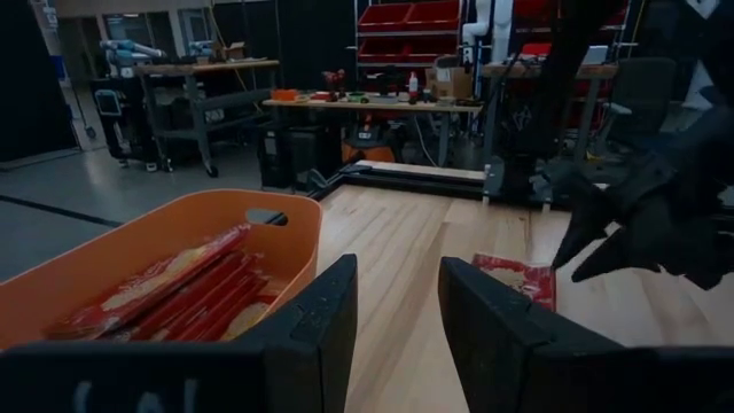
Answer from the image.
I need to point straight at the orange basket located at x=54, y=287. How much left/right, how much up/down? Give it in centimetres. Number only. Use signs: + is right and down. [-28.3, 11.6]
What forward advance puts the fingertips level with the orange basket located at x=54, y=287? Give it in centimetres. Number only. 17.8
